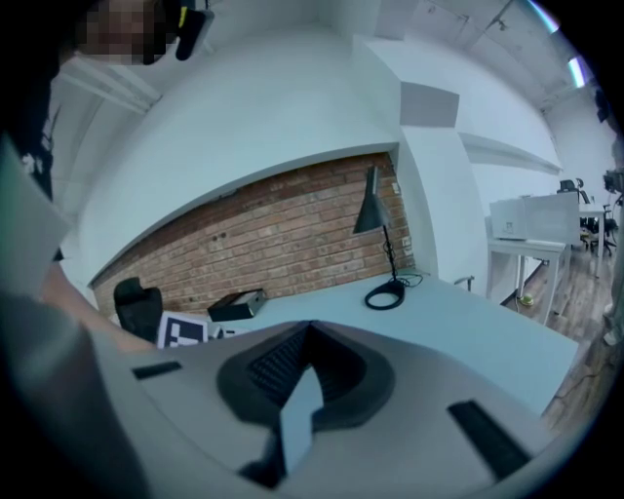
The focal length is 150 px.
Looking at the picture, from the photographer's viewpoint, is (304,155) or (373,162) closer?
(304,155)

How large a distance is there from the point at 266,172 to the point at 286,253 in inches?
16.67

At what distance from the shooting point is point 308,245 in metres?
0.76

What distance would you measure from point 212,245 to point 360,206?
889 mm

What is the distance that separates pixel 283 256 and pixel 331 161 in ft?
1.89

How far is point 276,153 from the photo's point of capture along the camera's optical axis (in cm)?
59.0

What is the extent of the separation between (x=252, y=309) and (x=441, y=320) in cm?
70.5

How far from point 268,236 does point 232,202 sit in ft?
0.98

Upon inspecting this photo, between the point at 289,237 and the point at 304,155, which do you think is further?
the point at 289,237

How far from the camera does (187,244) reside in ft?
2.61

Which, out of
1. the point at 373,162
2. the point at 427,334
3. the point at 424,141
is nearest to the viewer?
the point at 427,334

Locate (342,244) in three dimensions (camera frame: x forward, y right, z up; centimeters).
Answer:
(75.6, 15.0, 3.1)

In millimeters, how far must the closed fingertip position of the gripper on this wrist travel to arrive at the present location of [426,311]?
443

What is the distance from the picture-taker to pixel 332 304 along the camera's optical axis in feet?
1.93

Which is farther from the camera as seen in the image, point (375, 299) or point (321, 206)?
point (321, 206)

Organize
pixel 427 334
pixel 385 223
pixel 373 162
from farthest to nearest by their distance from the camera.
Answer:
pixel 373 162
pixel 385 223
pixel 427 334

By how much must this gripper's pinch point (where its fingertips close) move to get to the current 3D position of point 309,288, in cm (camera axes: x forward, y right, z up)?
(68.0, -1.8, -16.1)

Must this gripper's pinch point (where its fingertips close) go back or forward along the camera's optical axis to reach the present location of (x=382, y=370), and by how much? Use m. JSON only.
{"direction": "back", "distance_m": 0.063}

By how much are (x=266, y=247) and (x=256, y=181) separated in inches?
14.52

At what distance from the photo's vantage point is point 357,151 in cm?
62.2

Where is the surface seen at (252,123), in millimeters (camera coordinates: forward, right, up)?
(574, -317, 649)

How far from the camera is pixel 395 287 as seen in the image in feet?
1.74

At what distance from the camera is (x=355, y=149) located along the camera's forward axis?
0.60m

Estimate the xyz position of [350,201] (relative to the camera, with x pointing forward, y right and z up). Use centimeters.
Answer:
(73.1, 19.0, 25.6)

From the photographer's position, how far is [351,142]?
22.54 inches

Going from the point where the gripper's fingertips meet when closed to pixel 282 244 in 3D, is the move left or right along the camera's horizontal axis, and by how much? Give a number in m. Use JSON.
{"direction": "left", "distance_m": 0.163}

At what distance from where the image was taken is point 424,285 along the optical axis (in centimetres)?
49.8
